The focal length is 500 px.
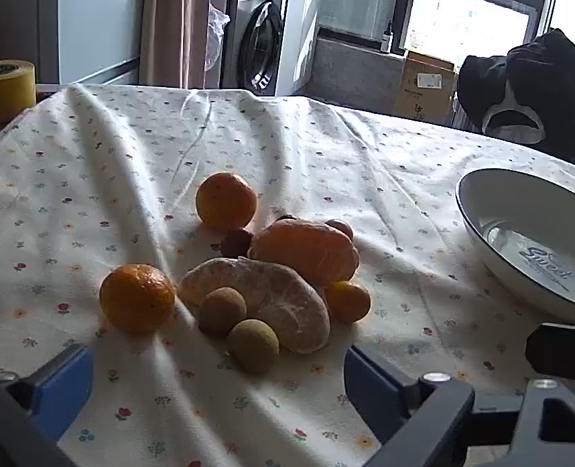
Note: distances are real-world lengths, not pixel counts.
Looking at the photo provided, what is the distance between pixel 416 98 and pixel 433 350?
2.407m

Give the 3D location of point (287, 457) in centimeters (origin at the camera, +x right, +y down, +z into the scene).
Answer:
(0.2, 10.1, 20.9)

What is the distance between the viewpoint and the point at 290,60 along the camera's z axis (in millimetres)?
2428

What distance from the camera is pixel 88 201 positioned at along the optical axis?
13.98 inches

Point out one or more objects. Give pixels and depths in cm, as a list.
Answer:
- dark red fruit [235,242]: 31.6 cm
- plate [488,189]: 43.1 cm
- yellow tape roll [1,90]: 43.9 cm
- flowered tablecloth [26,249]: 29.1 cm

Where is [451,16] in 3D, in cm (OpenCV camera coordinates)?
(98.9, -125.1, 261.3)

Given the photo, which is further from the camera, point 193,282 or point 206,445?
point 193,282

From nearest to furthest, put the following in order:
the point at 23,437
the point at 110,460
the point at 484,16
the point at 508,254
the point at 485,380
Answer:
1. the point at 23,437
2. the point at 110,460
3. the point at 485,380
4. the point at 508,254
5. the point at 484,16

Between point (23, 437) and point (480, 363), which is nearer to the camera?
point (23, 437)

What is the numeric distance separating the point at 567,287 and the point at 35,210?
42.4 centimetres

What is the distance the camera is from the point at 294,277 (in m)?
0.290

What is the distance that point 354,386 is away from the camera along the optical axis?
0.135m

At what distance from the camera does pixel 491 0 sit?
246.1cm

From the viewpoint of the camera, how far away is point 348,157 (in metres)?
0.495

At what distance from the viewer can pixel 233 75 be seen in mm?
1808

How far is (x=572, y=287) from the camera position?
1.202ft

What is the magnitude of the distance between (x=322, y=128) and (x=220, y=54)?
124.7 centimetres

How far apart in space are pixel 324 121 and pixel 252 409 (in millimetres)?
409
